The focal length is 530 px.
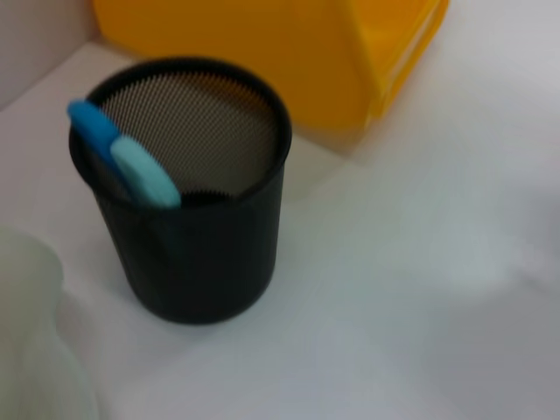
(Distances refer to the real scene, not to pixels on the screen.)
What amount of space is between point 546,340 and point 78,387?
0.726 feet

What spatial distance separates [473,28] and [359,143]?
0.157 meters

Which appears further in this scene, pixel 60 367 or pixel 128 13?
pixel 128 13

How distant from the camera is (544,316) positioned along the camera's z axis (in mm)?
279

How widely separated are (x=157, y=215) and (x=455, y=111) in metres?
0.252

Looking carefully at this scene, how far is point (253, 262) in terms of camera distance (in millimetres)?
240

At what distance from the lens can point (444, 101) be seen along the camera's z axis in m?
0.367

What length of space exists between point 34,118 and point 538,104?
334 mm

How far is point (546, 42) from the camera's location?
410mm

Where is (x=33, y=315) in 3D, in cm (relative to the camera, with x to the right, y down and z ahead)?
(-9.9, 4.2, 22.1)

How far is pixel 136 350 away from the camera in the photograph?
258 mm

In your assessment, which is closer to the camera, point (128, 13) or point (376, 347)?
point (376, 347)

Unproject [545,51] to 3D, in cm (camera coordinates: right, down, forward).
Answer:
(20.3, -12.1, 40.3)

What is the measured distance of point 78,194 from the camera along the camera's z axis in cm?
30.7

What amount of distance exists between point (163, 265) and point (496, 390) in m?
0.168

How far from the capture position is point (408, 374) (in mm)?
258

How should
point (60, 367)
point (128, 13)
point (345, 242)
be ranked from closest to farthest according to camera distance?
point (60, 367)
point (345, 242)
point (128, 13)

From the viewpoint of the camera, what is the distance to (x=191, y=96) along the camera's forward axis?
0.781 ft

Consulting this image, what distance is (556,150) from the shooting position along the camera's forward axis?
0.346 metres

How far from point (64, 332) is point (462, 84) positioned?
301mm

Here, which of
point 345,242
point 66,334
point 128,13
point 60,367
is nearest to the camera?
point 60,367

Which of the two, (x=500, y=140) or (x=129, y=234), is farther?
(x=500, y=140)

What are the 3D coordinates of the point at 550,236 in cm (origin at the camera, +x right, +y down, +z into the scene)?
(15.8, 1.4, 30.8)
